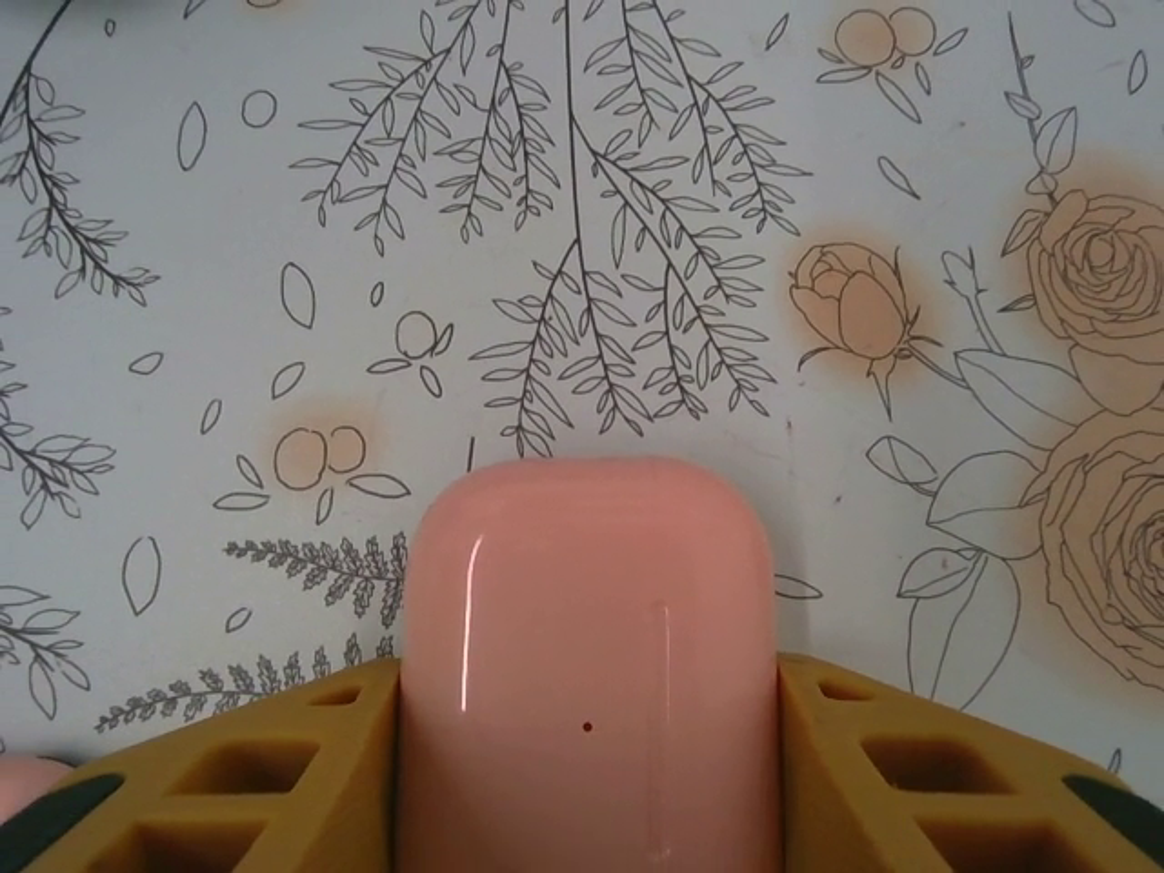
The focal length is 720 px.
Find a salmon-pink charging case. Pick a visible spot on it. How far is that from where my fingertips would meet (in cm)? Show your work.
Where the fingertips would meet: at (588, 696), depth ~ 9.4 cm
Salmon-pink charging case: at (588, 673), depth ~ 7.9 cm
Ahead = object depth - fingertip depth = 7.9 - 9.4 = -1.5 cm
Right of the fingertips ~ 0.0 cm
Down from the fingertips ~ -0.8 cm
Distance = sqrt(ahead**2 + right**2 + down**2) = sqrt((-1.5)**2 + 0.0**2 + (-0.8)**2) = 1.7 cm
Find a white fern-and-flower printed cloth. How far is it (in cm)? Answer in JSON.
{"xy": [337, 255], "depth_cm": 10.8}
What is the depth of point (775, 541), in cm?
10.1
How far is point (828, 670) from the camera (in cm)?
8.6
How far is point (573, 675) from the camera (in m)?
0.08
